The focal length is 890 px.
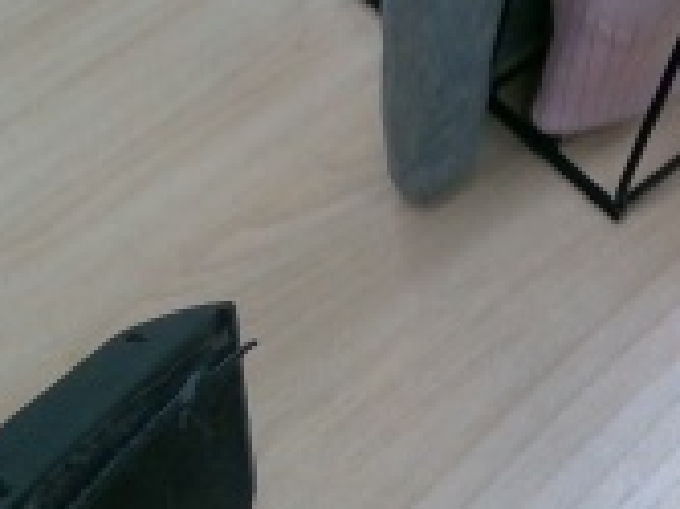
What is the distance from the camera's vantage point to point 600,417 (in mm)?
221

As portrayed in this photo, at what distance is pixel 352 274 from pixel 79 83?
0.135m

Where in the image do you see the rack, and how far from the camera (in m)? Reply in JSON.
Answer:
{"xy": [616, 205], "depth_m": 0.248}

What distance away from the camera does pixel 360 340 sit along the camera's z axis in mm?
253

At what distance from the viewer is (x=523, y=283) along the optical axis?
0.248 meters

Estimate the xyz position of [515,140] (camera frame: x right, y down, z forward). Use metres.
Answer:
(0.055, -0.036, 0.275)

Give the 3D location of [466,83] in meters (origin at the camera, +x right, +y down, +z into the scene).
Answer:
(0.036, -0.048, 0.246)

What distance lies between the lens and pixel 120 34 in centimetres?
34.8

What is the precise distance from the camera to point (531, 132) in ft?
0.891

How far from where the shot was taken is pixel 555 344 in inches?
9.27

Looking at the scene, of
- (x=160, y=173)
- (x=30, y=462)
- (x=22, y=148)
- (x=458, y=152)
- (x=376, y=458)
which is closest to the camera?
(x=30, y=462)

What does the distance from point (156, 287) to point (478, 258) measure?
9.7 centimetres

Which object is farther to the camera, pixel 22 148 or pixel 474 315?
pixel 22 148

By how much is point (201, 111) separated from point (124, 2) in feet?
0.229

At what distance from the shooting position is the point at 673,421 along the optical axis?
0.214 metres

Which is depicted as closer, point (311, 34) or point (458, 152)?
point (458, 152)

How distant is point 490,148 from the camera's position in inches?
10.86

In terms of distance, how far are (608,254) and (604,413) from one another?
4.9 centimetres
